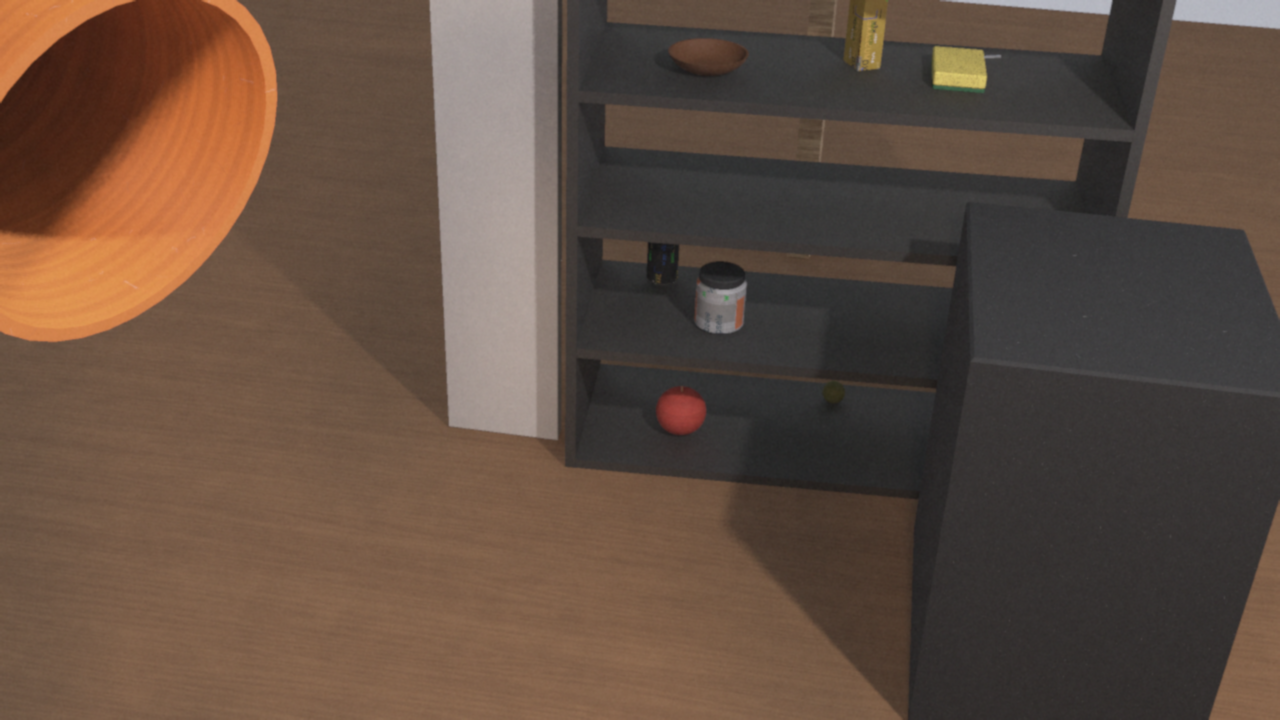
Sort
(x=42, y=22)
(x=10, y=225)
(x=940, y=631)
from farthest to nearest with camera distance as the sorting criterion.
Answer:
(x=940, y=631) → (x=10, y=225) → (x=42, y=22)

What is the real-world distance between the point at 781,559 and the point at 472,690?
0.52 metres

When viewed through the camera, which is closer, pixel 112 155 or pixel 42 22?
pixel 42 22

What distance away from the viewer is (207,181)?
319 mm

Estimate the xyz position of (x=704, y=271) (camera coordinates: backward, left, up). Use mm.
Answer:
(-2306, -101, 139)

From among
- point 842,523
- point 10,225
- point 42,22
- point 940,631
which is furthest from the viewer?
point 842,523

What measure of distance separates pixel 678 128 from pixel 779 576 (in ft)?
5.59

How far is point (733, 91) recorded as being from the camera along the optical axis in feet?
6.81

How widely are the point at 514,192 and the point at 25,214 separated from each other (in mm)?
1934

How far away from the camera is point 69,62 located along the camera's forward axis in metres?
0.33

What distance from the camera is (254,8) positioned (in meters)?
4.30

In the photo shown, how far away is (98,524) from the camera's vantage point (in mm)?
2238

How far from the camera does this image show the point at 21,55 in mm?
248

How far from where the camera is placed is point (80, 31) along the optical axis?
324mm

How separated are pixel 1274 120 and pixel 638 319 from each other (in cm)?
224.3

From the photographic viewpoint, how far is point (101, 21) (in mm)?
319

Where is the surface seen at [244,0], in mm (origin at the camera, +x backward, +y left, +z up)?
(-4361, 1173, 1066)

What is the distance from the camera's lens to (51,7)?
0.832 ft

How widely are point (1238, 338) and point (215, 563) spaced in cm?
143.6

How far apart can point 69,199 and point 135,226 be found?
16 millimetres

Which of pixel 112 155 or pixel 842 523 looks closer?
pixel 112 155

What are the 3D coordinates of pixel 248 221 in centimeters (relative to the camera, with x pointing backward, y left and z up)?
(-312.4, 83.2, 29.4)
